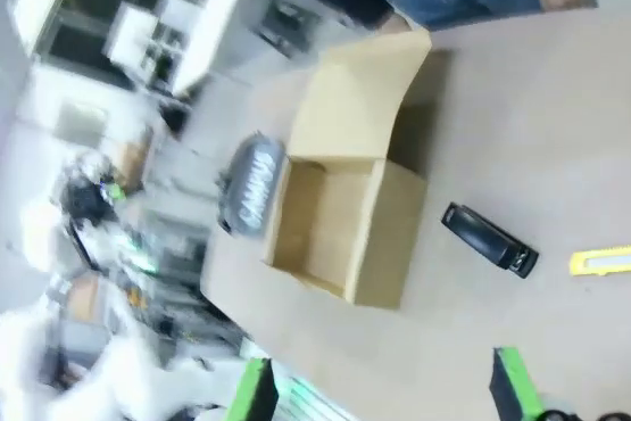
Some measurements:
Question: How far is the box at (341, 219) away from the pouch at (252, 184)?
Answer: Roughly 11.2 in.

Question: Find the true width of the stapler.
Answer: Roughly 1.3 in.

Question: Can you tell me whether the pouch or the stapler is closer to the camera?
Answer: The stapler.

